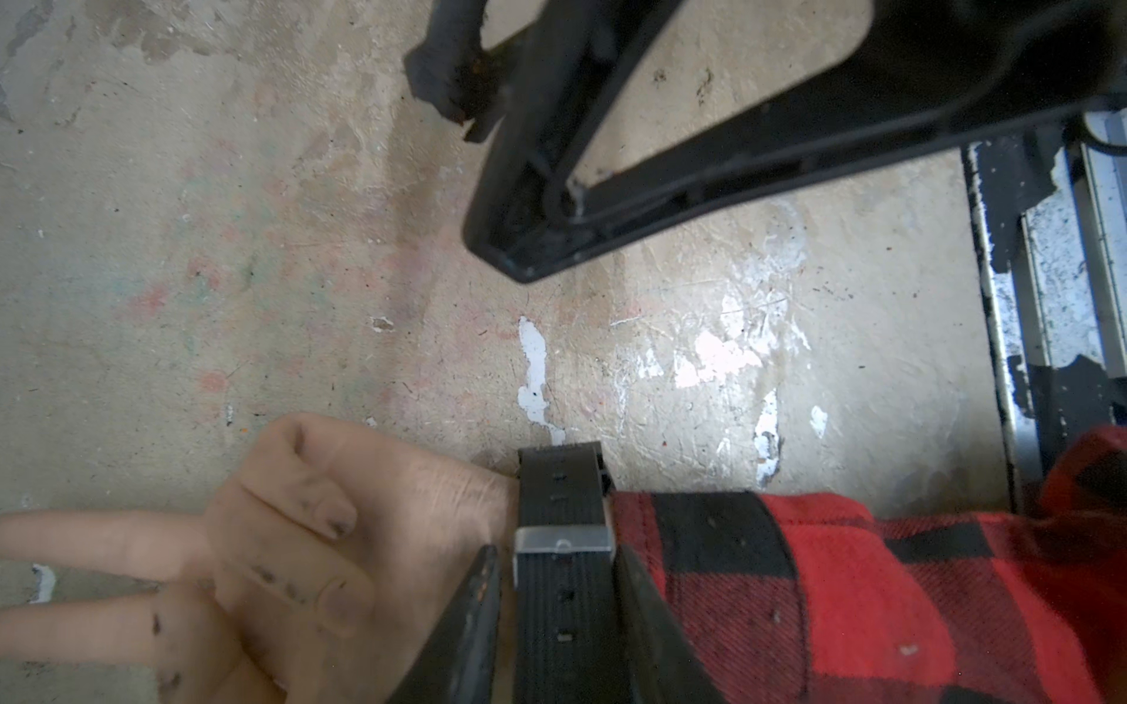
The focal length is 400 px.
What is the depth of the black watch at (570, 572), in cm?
8.8
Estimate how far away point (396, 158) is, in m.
0.181
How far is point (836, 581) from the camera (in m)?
0.094
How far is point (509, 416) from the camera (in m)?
0.162
